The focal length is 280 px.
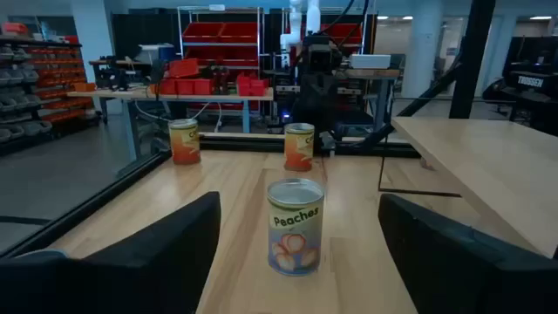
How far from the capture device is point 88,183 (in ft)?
8.980

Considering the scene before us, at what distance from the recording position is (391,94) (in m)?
2.608

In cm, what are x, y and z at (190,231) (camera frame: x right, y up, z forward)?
(-2.4, -1.9, 7.5)

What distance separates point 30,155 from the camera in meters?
3.419

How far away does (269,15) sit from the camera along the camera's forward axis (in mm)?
3441

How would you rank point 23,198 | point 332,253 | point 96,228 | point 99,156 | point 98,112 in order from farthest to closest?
point 98,112 → point 99,156 → point 23,198 → point 96,228 → point 332,253

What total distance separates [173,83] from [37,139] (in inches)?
110.67

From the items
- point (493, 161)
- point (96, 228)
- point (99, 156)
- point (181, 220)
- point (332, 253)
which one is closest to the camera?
point (181, 220)

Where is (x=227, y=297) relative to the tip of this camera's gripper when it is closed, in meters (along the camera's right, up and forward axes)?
(-0.069, -0.133, 0.200)

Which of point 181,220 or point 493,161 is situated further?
point 493,161

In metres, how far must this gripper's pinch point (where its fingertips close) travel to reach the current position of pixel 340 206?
0.410

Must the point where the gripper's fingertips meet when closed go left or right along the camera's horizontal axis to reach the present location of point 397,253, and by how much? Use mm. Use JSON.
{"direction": "right", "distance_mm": 30}

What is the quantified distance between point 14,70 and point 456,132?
16.887 ft

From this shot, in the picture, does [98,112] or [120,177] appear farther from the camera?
[98,112]

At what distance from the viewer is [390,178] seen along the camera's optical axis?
2.050 ft

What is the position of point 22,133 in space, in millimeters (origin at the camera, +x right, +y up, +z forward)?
(-3433, 352, 3704)

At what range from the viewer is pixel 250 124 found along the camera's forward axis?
2923 mm

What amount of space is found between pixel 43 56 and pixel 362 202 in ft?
17.177

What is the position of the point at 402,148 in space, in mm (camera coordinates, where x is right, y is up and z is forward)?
(337, 30, 781)

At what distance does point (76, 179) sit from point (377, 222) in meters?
3.246

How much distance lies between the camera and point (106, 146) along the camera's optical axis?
3.771 metres

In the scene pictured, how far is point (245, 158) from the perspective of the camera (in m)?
0.739

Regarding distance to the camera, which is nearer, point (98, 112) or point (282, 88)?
point (282, 88)

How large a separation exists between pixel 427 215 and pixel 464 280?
0.070 ft

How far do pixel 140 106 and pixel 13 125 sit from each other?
203.8 cm

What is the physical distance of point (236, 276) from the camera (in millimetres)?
341

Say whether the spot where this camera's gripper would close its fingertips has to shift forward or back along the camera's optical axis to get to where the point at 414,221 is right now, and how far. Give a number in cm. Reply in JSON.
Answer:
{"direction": "back", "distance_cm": 2.4}
